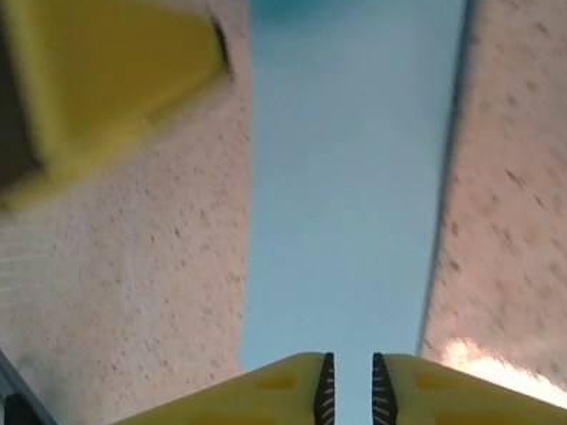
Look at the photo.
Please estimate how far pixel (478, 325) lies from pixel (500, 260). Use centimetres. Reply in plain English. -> Measured point to point, pixel (478, 325) and pixel (500, 260) are 2.2 cm apart.
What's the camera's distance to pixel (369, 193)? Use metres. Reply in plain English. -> Seen from the camera, pixel (369, 193) lies at a depth of 0.199 m.
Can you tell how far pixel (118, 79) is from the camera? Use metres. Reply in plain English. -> Relative to the camera, pixel (118, 79) sits at a depth of 0.099 m.
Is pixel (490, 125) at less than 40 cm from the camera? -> Yes.
